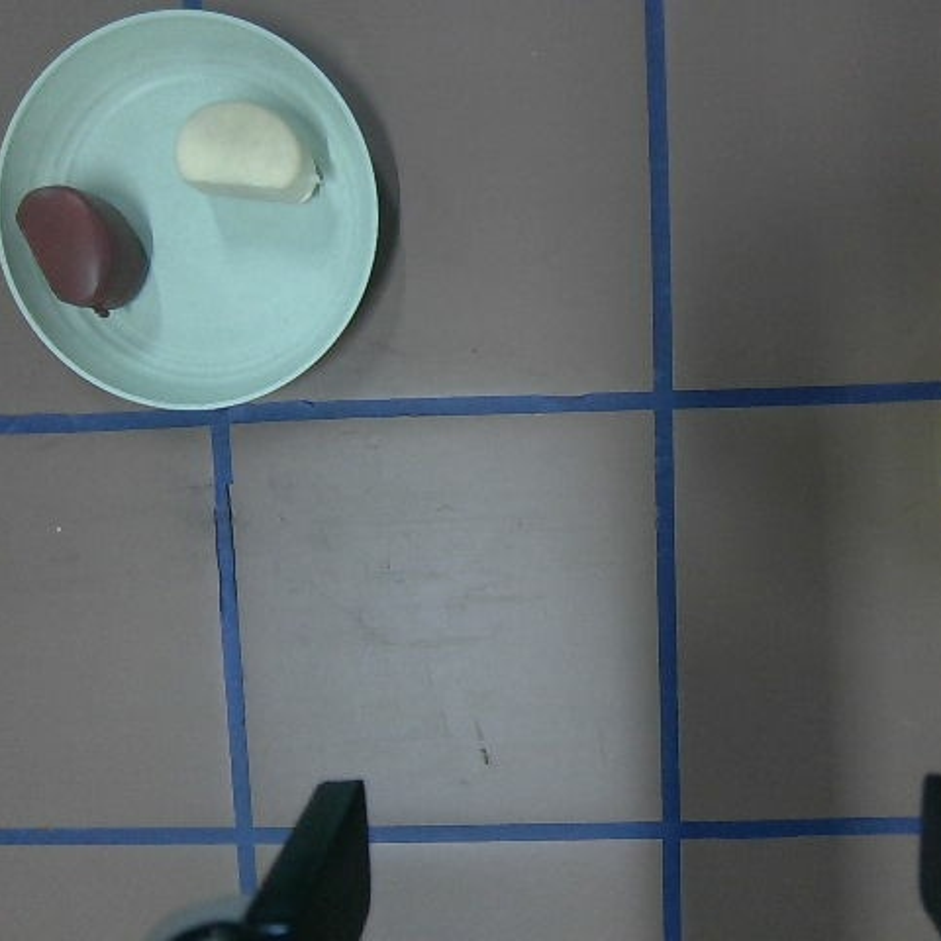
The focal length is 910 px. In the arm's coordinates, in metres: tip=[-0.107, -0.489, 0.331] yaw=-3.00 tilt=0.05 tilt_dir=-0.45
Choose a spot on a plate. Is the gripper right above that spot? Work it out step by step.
Plate: at (255, 285)
Where the gripper would land: (617, 531)
Gap right in the image: about -0.192 m
Gap up in the image: about 0.132 m
Image right, in the arm's axes = (cos(yaw), sin(yaw)) = (cos(-3.00), sin(-3.00)) = (-0.990, -0.141)
Image up, in the arm's axes = (-sin(yaw), cos(yaw)) = (0.141, -0.990)
Move = gap right * image right + gap up * image up = -0.192 * (-0.990, -0.141) + 0.132 * (0.141, -0.990) = (0.209, -0.104) m
Target = tip + move = (-0.107, -0.489) + (0.209, -0.104) = (0.102, -0.593) m
Distance to move = sqrt(0.209^2 + (-0.104)^2) = 0.233 m
Lined up (within 0.02 m)? 0.233 >= 0.02, so no
